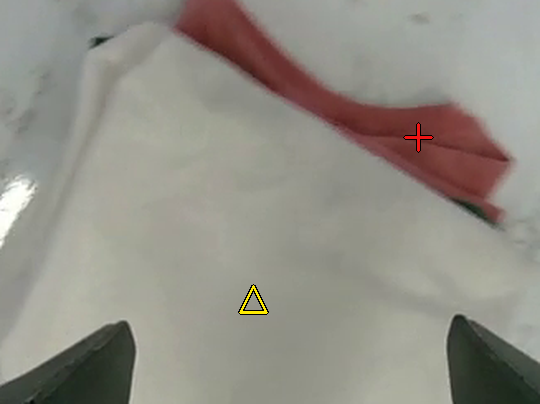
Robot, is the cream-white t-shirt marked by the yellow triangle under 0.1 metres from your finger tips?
Nope
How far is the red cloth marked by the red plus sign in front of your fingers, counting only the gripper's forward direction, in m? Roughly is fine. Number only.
0.22
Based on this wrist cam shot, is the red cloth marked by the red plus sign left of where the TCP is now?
Nope
